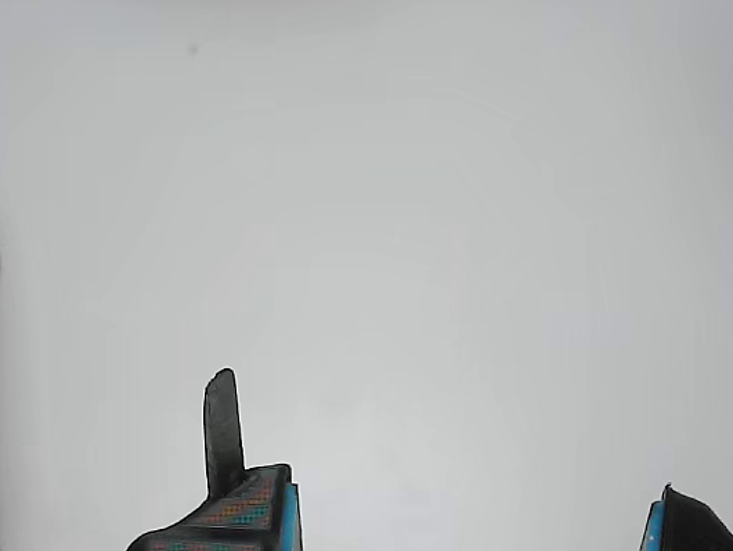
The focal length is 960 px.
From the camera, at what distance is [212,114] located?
1.138ft

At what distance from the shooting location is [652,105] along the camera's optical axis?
1.151ft

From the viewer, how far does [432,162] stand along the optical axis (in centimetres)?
33.7

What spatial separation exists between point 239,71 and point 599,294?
6.23 inches

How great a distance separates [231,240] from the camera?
12.68 inches

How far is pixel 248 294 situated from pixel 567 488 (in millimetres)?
121

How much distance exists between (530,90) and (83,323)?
184 mm

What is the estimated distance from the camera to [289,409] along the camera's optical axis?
0.295 meters

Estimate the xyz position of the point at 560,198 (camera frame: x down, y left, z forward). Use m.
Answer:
(-0.027, -0.068, 0.331)

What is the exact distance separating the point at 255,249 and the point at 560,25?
156 mm

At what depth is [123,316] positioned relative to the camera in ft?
1.015

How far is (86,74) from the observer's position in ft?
1.171

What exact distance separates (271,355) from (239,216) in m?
0.053

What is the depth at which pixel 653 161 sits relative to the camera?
1.112 ft

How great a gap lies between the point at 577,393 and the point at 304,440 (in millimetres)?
87

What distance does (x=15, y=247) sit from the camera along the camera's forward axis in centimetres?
32.1

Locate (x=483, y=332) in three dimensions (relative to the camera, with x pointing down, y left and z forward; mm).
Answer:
(18, -38, 307)

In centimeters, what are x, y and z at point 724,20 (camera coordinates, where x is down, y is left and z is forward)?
(-11.3, -15.6, 37.5)
